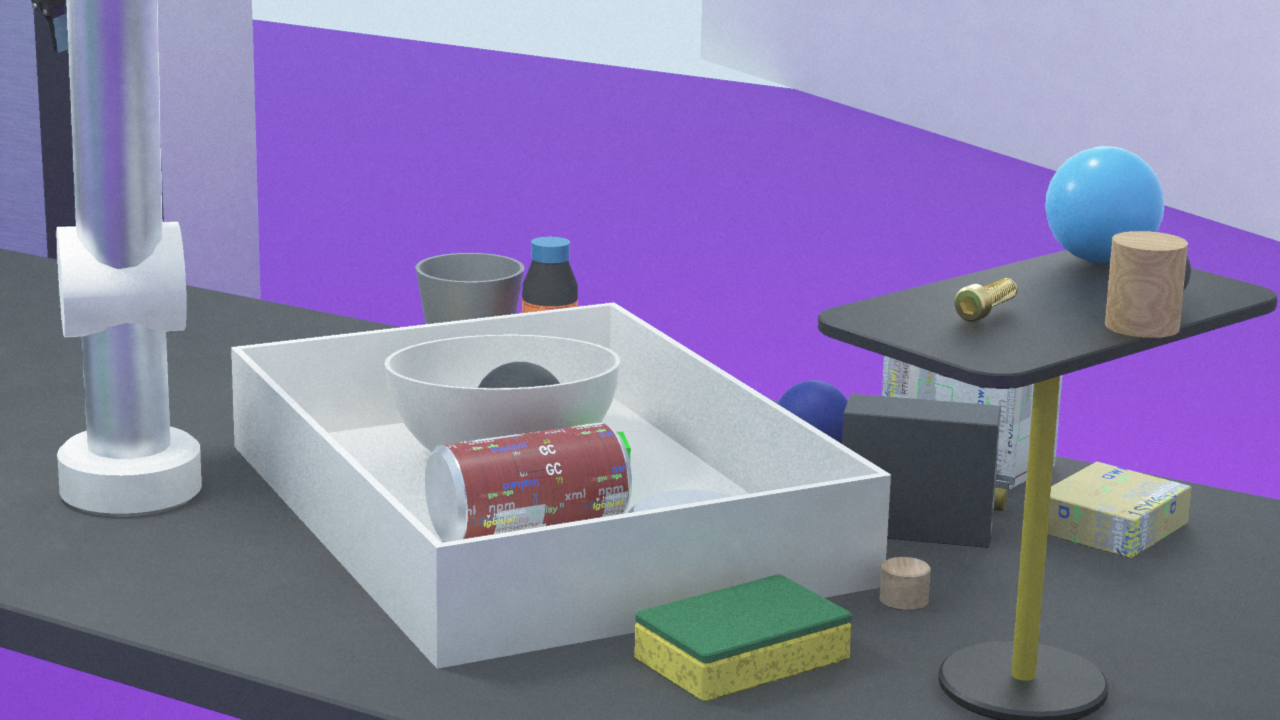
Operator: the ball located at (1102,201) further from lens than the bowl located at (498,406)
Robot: No.
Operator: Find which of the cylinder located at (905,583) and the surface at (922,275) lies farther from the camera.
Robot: surface at (922,275)
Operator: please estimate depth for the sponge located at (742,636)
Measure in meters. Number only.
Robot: 1.33
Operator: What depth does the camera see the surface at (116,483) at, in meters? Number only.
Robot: 1.55
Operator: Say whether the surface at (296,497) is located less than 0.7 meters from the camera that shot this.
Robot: No.
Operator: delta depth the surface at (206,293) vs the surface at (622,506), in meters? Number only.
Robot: 0.52
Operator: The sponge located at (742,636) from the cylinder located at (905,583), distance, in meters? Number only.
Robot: 0.15
